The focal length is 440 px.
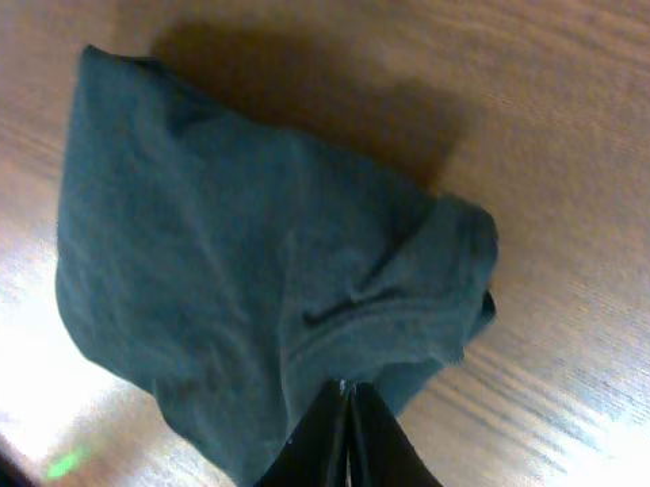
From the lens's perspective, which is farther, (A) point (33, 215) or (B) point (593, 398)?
(A) point (33, 215)

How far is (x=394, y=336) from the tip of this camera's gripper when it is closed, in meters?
0.08

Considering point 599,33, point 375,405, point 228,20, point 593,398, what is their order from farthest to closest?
point 228,20, point 593,398, point 599,33, point 375,405

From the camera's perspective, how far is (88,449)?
37.3 centimetres

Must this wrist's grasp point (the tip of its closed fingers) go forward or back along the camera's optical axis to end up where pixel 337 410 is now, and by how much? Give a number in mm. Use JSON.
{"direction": "back", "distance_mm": 18}

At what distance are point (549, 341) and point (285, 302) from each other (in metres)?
0.12

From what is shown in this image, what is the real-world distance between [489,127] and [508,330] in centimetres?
9.3

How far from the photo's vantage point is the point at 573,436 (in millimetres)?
193

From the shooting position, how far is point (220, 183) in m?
0.19

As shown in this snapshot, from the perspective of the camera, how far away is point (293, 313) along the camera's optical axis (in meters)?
0.19

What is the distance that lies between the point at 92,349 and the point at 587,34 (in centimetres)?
28.7

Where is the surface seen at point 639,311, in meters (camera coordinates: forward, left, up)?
(0.173, -0.130, -0.028)

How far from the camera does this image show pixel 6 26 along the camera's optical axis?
1.081 ft

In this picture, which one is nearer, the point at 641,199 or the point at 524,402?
the point at 641,199

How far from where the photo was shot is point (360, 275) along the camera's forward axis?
0.577 ft

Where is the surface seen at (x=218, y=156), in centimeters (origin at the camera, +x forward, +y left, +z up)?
(19.2, 4.6, 3.8)

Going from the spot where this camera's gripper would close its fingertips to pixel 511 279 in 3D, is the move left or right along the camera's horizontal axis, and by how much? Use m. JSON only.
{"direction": "right", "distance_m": 0.080}

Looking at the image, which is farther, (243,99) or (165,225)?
(243,99)

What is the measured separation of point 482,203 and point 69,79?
0.941ft

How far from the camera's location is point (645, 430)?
0.18 metres

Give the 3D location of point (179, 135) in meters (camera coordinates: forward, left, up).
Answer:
(0.196, 0.064, 0.047)

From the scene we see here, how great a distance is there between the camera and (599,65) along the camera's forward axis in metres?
0.17

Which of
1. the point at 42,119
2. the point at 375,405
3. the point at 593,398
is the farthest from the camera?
the point at 42,119

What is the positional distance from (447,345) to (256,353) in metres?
0.09

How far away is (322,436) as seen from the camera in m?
0.07

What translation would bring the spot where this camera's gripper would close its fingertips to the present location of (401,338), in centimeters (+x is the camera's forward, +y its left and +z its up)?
(8.0, -2.6, -0.4)

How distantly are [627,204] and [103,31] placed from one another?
12.29 inches
